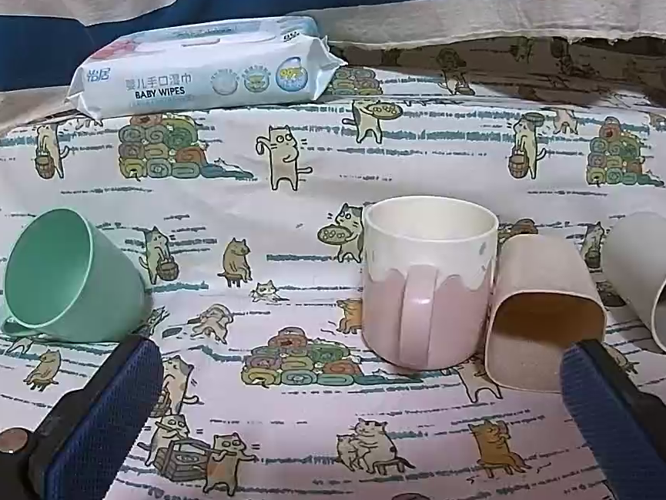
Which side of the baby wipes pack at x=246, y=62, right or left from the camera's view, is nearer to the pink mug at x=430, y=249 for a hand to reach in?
right
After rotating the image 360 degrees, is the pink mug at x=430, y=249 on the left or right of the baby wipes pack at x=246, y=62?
right
